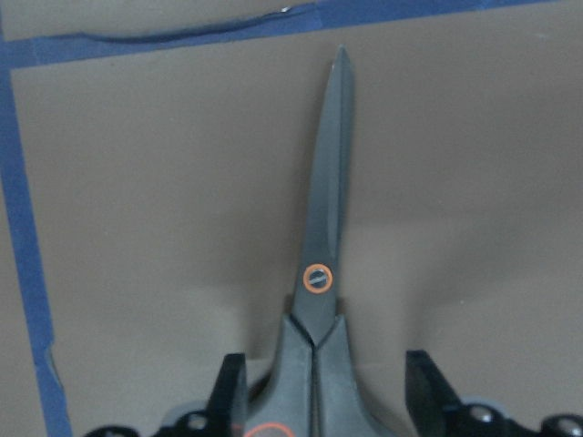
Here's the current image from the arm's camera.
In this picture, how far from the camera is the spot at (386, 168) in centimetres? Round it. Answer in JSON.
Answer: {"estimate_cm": 16}
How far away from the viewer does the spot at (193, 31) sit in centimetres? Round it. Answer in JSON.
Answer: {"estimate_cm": 15}
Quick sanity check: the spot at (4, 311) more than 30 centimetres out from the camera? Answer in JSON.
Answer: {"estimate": false}
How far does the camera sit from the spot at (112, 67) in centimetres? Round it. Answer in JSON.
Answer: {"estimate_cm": 15}
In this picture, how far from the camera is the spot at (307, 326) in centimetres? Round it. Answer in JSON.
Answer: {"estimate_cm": 16}
